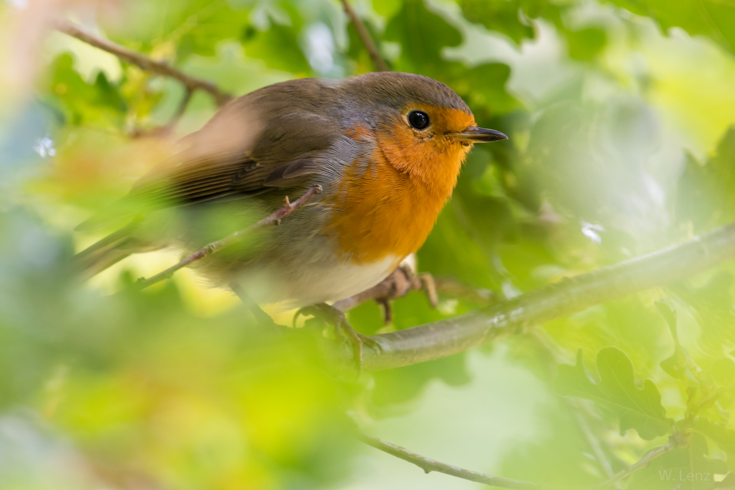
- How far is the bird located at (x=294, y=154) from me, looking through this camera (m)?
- About 0.249 meters
